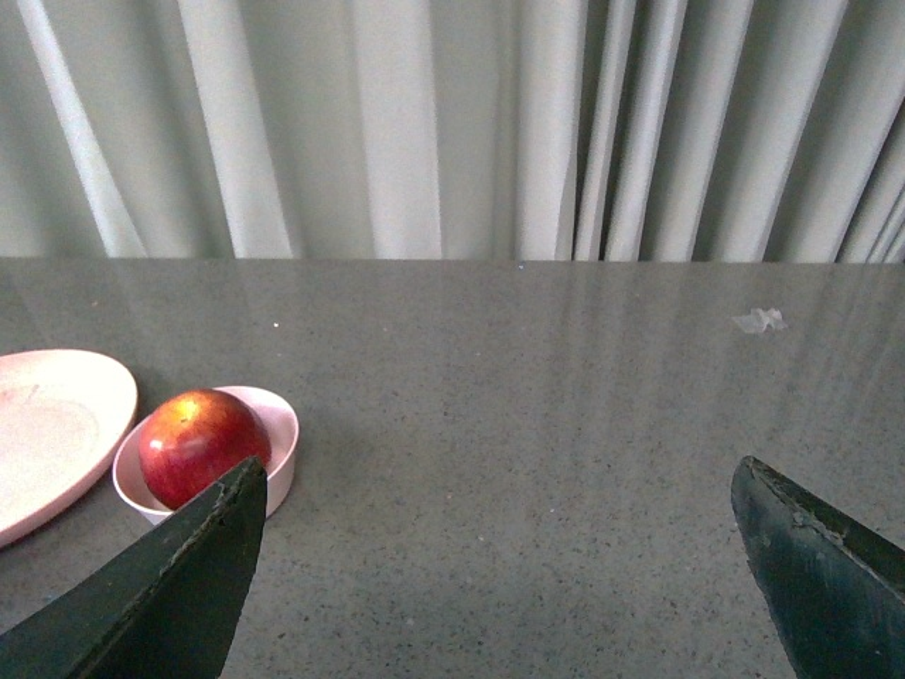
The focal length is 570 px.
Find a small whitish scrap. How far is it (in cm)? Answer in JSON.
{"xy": [752, 324], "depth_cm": 58.7}
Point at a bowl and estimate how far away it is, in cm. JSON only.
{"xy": [277, 416], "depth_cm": 41.5}
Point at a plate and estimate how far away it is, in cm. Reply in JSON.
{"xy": [67, 399], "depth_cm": 47.9}
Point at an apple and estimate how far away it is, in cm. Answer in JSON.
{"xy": [202, 432], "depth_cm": 34.1}
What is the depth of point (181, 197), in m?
0.696
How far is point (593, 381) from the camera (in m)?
0.503
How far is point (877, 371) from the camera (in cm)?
51.7
